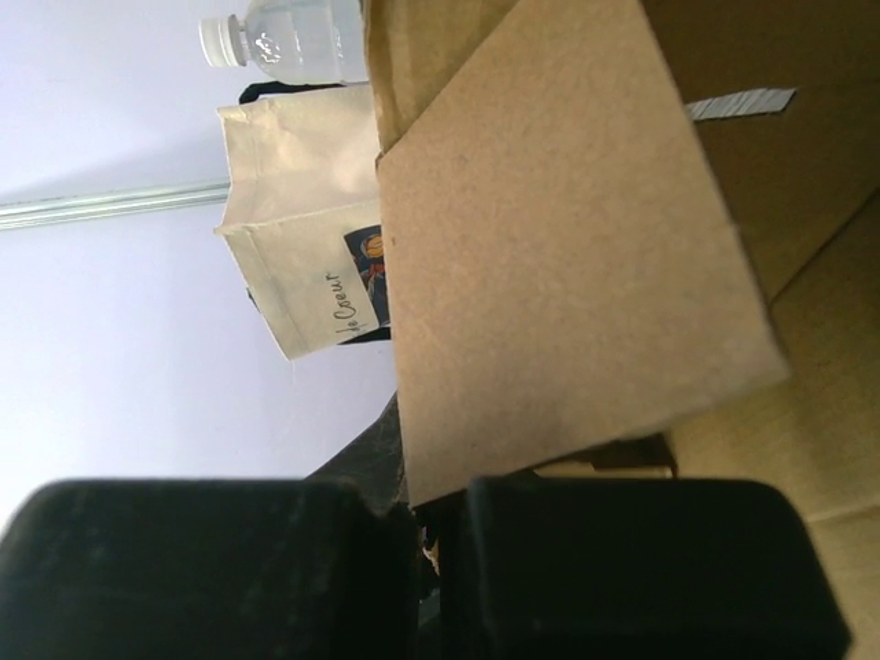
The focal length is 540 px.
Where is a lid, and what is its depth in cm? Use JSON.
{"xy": [222, 41], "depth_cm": 35.6}
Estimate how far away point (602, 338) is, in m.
0.07
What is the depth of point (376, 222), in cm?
52.0
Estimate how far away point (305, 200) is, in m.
0.50
